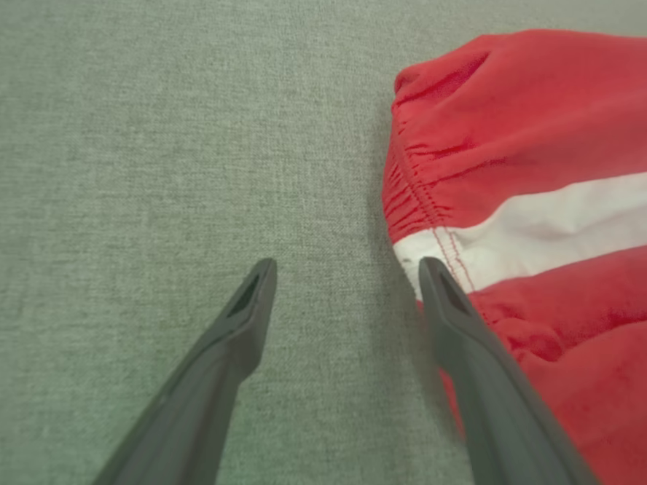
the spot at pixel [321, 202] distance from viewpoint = 14 cm.
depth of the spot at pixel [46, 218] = 12 cm.
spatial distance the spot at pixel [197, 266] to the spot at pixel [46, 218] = 5 cm.
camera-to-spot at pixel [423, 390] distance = 12 cm.
